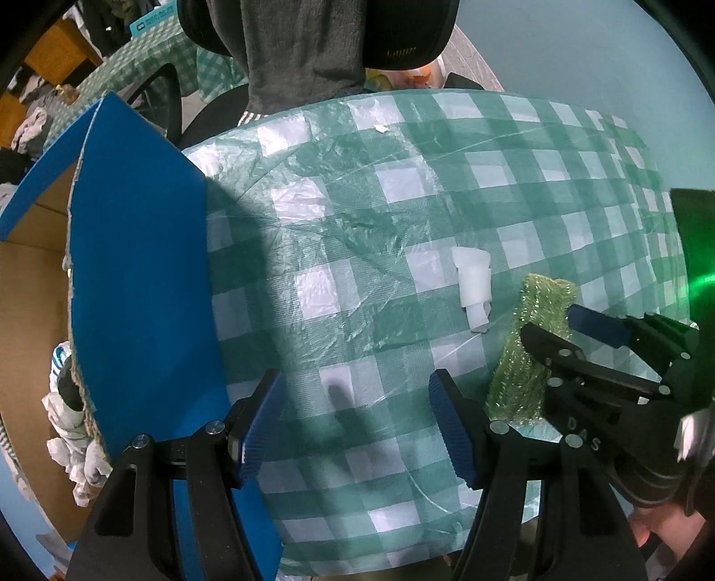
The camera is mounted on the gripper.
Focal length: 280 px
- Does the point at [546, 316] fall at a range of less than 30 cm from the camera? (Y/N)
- Y
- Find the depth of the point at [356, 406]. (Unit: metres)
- ~0.163 m
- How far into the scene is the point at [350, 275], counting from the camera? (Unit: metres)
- ~0.165 m
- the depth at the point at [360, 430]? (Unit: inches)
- ~6.4 in
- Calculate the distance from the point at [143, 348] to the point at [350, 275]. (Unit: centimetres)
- ~12.1 cm
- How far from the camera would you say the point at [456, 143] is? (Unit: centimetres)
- ~16.8 cm
